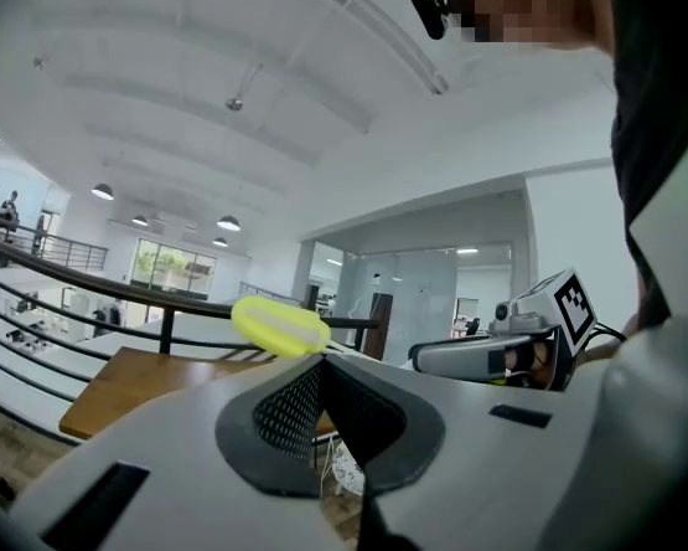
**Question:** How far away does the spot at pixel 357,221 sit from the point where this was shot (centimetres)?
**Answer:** 243.1 centimetres

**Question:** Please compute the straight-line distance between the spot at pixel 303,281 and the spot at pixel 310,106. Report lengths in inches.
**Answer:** 129.5 inches

